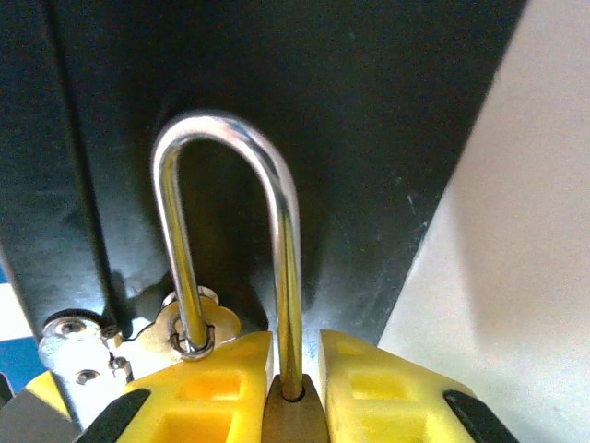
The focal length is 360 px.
Q: What's the depth to point 30,200? (Unit: cm)
A: Approx. 6.7 cm
Q: What's the depth to point 398,130? (Unit: cm)
A: Approx. 6.9 cm
Q: What's the depth to point 125,245? (Unit: cm)
A: Approx. 7.6 cm
